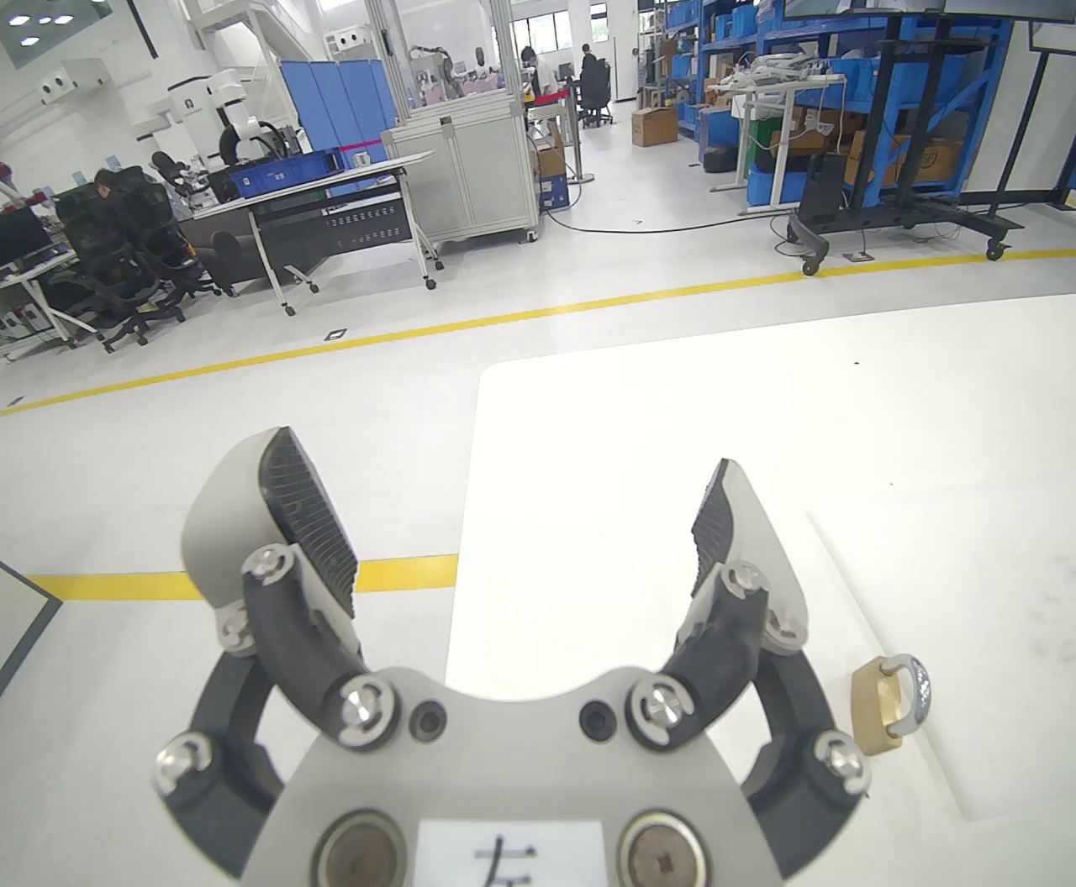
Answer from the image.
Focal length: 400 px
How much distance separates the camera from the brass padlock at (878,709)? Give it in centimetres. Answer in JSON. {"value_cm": 19.4}
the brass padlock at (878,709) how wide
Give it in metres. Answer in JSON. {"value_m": 0.040}
